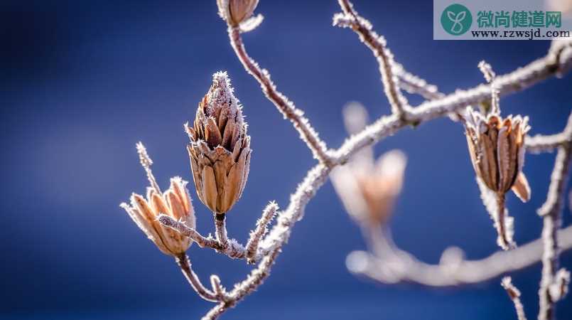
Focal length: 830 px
Estimate the physical length of the brown seed capsule @ <219, 147> from the picture. Roughly is fine. Say it as you would aloud.
Five centimetres.
What is the real-world size of the thin twig @ <279, 99> at its longest? Roughly is fine. Say it as you would aloud.
Seven centimetres.
Compare the depth of the brown seed capsule @ <219, 147> and the thin twig @ <279, 99>; which is closer to the camera?
The brown seed capsule.
What would you say the width of the brown seed capsule @ <219, 147> is? Roughly is fine. Say it as you would aloud.
Two centimetres.
Please estimate how far the brown seed capsule @ <219, 147> lies from the seed pod stem @ <502, 223>. Roughly is fine. Say it as you would aloud.
Thirteen centimetres.
